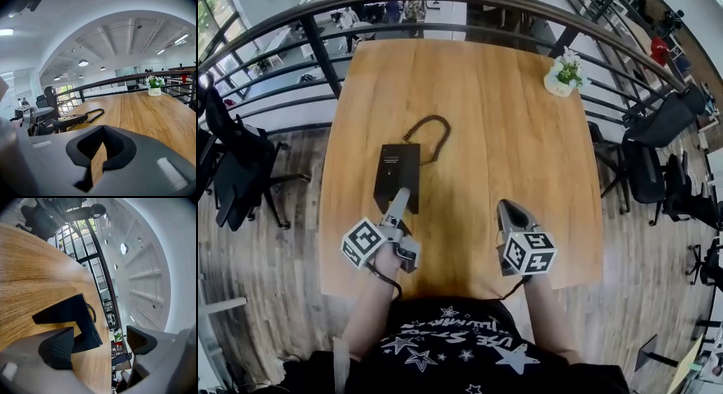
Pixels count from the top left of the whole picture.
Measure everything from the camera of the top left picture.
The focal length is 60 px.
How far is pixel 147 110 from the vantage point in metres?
0.272

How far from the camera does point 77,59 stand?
4.208m

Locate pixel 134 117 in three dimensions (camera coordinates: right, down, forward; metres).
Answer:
(0.193, 0.106, 0.271)

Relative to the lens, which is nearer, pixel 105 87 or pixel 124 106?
pixel 124 106

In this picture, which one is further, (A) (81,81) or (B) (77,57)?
(A) (81,81)

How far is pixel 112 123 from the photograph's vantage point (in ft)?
0.949

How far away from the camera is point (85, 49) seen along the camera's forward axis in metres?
3.247

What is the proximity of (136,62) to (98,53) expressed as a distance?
12.272 feet

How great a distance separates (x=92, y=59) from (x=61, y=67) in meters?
2.918

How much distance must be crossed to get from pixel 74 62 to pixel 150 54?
7.107m

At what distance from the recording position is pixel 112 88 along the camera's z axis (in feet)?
20.534

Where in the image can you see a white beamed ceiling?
[133, 34]

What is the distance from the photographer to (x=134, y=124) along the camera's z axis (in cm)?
22.6

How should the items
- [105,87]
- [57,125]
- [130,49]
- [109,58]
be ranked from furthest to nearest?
[105,87], [109,58], [130,49], [57,125]

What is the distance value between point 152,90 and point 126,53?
6.133 m

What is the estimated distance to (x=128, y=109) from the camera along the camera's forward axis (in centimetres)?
36.2

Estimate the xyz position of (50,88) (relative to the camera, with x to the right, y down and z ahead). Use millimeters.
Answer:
(-933, -171, 993)

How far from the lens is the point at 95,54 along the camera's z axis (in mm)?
4198
